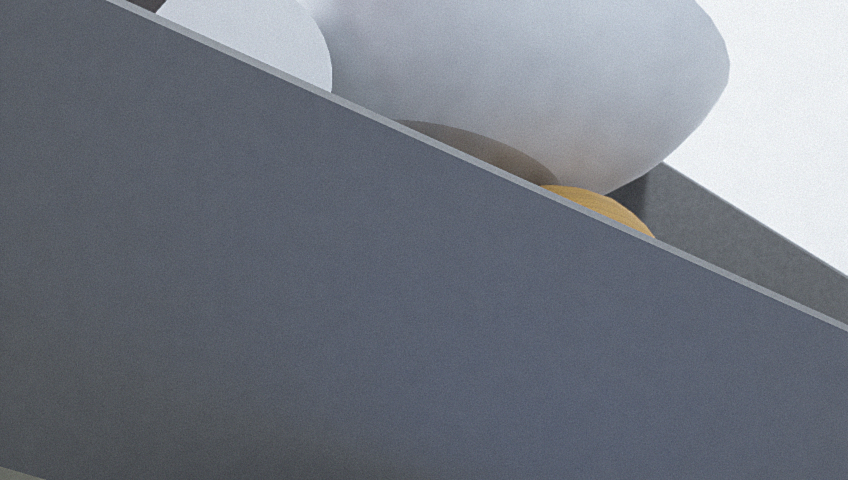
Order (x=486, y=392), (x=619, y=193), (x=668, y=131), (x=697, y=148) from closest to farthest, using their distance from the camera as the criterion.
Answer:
1. (x=486, y=392)
2. (x=668, y=131)
3. (x=619, y=193)
4. (x=697, y=148)

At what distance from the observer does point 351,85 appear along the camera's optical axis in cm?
30.9

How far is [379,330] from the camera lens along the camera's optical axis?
0.198 meters

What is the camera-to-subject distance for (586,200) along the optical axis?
0.993ft

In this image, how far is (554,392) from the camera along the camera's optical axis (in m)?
0.210

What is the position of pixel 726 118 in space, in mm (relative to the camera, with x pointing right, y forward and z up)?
(777, 3060, 312)

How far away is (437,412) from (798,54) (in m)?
3.020

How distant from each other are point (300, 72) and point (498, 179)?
0.112 m

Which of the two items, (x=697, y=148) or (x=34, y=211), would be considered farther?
(x=697, y=148)

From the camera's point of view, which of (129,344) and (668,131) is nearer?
(129,344)

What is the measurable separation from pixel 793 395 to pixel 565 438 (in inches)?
1.79

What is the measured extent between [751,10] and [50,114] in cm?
301.1

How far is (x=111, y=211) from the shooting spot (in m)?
0.180

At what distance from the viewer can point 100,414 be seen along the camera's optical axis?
0.626 ft

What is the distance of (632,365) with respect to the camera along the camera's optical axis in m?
0.213

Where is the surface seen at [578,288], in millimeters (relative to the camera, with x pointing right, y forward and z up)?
(27, 205, -8)

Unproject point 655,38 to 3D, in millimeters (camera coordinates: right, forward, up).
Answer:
(57, 294, 50)

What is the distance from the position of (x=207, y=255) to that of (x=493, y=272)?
0.156ft

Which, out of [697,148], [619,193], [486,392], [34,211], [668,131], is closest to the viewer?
[34,211]

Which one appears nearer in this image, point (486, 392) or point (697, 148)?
point (486, 392)

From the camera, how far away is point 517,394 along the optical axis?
0.684 ft

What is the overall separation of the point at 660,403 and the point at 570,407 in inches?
0.69

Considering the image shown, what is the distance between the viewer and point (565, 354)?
208 millimetres
